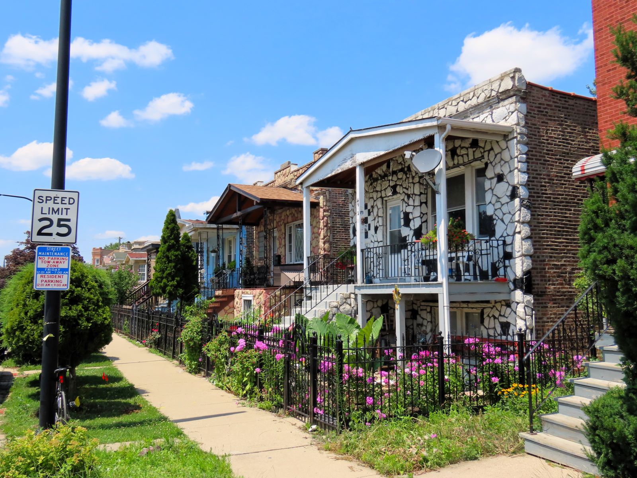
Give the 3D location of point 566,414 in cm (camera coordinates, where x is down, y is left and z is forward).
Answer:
(196, -276, 600)

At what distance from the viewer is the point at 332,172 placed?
1377cm

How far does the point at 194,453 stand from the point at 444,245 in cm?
609

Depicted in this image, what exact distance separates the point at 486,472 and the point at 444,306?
15.9 ft

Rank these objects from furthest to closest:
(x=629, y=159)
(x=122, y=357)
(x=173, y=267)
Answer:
(x=173, y=267), (x=122, y=357), (x=629, y=159)

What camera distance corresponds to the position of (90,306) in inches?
347

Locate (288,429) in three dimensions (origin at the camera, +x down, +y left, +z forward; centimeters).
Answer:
(258, 41, 728)

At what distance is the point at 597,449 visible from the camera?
477 cm

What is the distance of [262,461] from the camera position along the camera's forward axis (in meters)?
5.96

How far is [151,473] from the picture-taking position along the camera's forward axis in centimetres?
520

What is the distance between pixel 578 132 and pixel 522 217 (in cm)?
254

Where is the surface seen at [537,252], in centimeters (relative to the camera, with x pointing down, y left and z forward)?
(26, -433, 1063)

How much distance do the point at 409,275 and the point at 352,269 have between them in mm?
3402

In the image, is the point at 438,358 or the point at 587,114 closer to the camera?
the point at 438,358

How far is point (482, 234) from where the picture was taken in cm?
1159

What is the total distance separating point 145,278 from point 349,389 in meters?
38.2

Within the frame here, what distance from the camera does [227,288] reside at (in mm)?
20016

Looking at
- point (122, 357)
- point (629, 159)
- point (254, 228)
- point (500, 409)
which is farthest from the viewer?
point (254, 228)

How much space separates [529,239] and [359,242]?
374 centimetres

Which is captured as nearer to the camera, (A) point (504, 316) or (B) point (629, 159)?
(B) point (629, 159)

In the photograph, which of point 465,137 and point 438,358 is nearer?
point 438,358

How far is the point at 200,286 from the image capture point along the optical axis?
2258 centimetres

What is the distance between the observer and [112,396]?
9719 mm
